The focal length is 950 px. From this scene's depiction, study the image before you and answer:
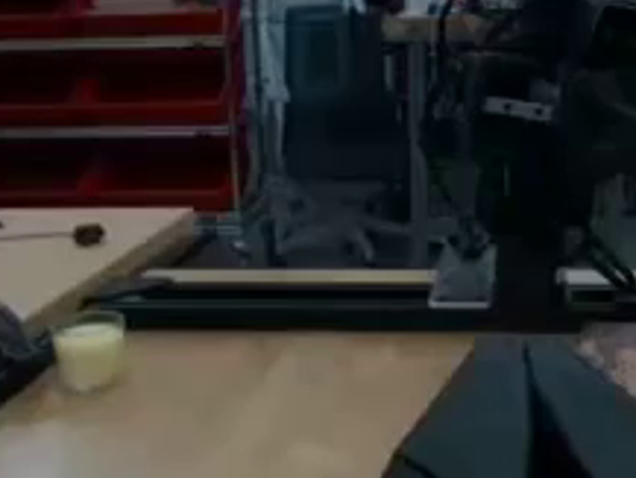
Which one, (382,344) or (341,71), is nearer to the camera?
(382,344)

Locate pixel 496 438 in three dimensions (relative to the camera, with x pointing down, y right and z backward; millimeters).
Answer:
(16, 15, -77)

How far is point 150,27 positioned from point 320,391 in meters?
2.822

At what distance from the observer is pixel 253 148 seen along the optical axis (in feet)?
11.467

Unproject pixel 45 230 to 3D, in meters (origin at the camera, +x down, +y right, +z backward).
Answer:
(-0.011, -0.313, -1.155)

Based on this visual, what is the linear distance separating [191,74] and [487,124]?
286.4 centimetres

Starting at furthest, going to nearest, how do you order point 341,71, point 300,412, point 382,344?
point 341,71, point 382,344, point 300,412

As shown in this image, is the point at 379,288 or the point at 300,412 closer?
the point at 300,412

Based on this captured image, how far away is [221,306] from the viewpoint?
0.813 meters

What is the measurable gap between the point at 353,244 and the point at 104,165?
3.000 ft

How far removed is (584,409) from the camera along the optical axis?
8.3 centimetres

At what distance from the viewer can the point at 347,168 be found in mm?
3524

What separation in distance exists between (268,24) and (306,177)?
584mm

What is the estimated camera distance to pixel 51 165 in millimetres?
3422

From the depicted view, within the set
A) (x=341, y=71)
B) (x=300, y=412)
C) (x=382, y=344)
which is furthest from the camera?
(x=341, y=71)

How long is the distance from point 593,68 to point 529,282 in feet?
0.662

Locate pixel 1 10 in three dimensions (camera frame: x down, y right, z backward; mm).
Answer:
(-790, -1077, -3401)

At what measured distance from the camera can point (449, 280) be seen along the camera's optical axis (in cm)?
81.1

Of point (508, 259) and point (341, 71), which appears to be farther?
point (341, 71)

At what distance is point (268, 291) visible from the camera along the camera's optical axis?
0.856 m

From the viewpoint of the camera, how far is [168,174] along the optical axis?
341.7cm

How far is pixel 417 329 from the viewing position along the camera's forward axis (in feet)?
2.516

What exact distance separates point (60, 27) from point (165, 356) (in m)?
2.801
